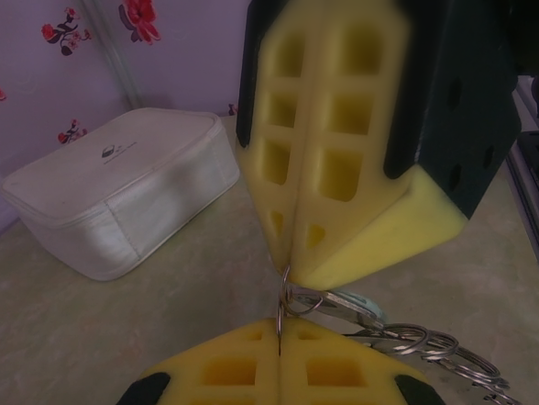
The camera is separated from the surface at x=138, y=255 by 42 centimetres.
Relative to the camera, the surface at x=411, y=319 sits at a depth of 29 centimetres.
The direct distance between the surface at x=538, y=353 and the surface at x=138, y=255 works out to 38 centimetres.
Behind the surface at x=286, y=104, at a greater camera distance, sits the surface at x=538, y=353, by 16 centimetres.
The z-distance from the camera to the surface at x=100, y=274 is 41 centimetres.
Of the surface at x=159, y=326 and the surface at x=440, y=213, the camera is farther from the surface at x=159, y=326.
